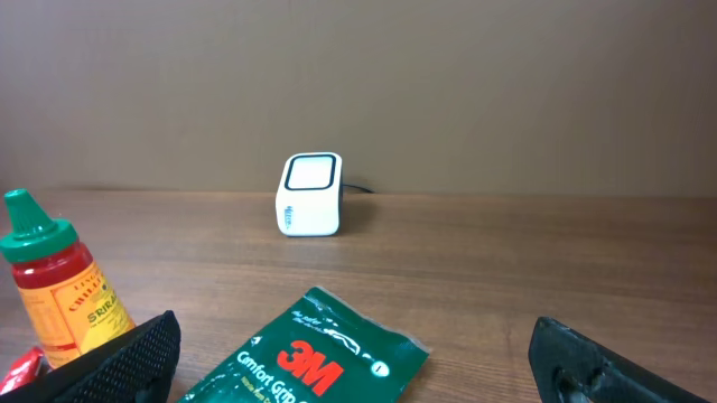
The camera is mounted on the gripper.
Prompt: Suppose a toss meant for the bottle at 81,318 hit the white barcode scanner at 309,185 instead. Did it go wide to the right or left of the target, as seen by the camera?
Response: Right.

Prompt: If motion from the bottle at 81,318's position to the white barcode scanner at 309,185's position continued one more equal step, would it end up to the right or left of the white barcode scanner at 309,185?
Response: Right.

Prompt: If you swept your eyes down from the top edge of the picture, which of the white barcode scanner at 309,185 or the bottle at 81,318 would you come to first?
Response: The white barcode scanner.

